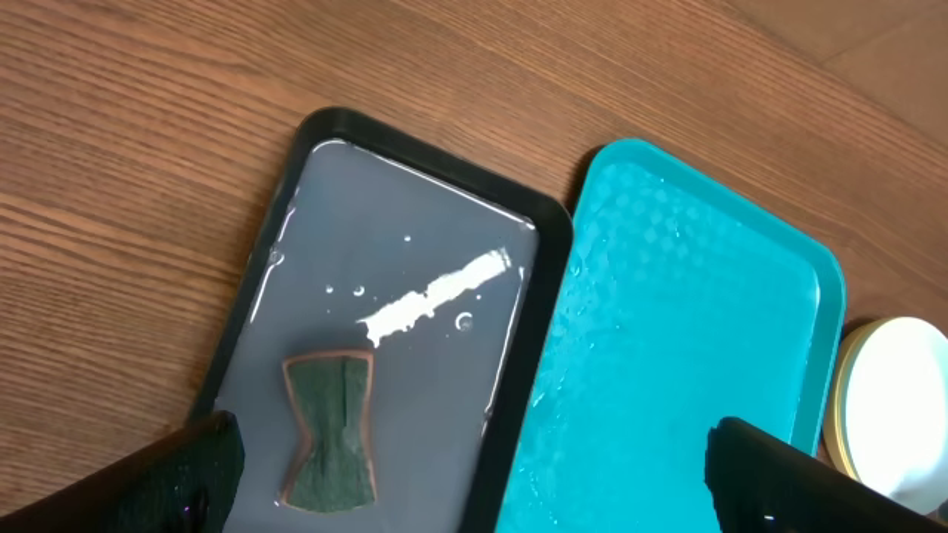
State the distance between the gripper fingertips and the black tray at (477, 481). Round it.
25cm
